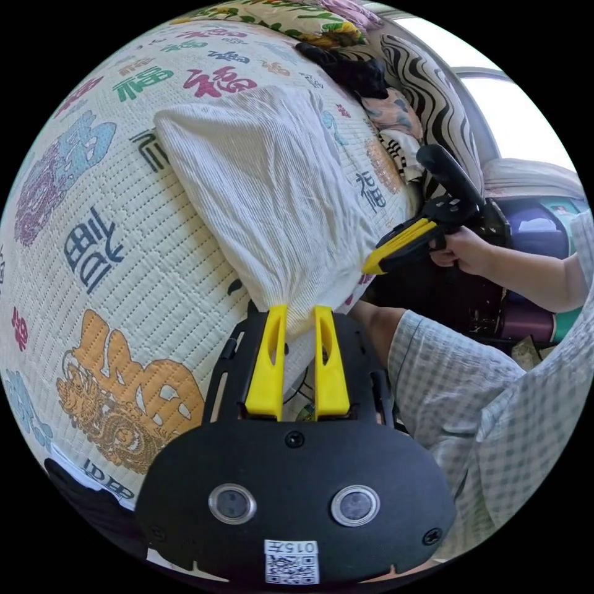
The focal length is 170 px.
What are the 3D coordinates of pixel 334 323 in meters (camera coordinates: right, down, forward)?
(0.021, 0.012, 0.102)

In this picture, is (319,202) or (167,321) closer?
(167,321)

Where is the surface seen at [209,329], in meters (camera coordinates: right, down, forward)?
(-0.084, 0.024, 0.148)

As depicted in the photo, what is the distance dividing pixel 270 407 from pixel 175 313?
0.123m

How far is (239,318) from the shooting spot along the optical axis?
165mm

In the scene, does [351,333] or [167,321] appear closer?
[351,333]

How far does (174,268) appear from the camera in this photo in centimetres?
12.6

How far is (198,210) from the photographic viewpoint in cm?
12.4

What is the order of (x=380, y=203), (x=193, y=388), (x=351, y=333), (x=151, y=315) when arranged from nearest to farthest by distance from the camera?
(x=351, y=333) → (x=151, y=315) → (x=193, y=388) → (x=380, y=203)

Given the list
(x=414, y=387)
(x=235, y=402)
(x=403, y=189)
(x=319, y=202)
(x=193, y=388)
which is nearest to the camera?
(x=235, y=402)

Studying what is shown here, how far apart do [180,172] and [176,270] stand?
0.091m

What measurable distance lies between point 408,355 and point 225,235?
13.27 inches

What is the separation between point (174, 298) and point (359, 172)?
34.8cm

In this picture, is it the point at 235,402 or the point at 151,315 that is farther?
the point at 151,315

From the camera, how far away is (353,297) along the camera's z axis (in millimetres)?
274

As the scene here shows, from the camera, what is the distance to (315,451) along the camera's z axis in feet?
0.137

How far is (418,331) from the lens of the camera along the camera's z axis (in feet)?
0.926

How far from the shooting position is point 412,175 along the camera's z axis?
36.7 cm

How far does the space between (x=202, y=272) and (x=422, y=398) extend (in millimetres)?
356

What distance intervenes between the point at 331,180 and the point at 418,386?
0.352m

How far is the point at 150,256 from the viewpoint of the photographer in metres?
0.111

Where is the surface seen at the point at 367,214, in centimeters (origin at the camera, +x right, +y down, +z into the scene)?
(12.1, -15.8, 27.1)

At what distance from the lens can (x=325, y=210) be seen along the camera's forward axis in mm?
204
